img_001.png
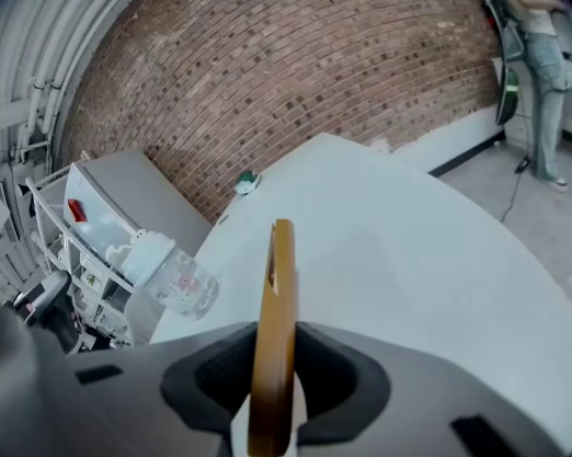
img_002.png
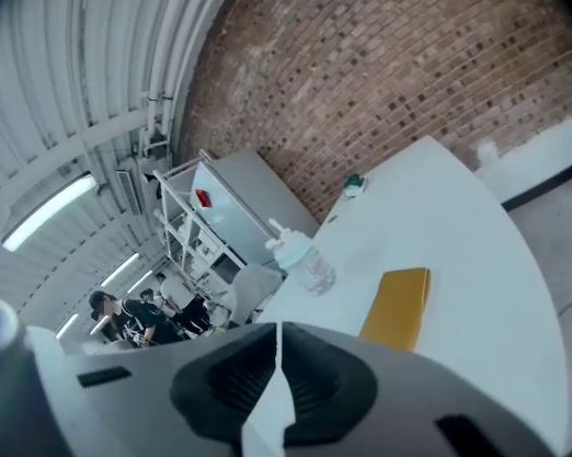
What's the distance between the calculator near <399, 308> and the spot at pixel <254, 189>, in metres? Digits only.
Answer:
1.179
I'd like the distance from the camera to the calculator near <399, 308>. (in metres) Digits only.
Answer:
0.183
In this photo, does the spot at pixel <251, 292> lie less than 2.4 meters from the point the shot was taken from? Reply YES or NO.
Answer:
YES
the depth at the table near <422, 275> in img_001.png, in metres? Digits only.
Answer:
0.110
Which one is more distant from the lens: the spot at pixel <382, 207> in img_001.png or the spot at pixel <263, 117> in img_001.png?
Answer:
spot at pixel <263, 117> in img_001.png
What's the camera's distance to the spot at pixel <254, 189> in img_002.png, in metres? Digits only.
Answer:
1.222
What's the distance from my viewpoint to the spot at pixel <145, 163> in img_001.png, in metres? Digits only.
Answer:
0.945
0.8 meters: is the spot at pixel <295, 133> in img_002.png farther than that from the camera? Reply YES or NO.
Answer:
YES
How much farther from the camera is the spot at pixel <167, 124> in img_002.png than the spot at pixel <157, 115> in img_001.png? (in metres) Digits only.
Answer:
0.579
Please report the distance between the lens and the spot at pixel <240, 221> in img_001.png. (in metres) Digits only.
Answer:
0.497
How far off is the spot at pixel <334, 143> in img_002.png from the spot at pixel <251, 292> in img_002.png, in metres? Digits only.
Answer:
1.275
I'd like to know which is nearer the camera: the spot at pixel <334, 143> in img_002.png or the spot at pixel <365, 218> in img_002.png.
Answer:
spot at pixel <365, 218> in img_002.png
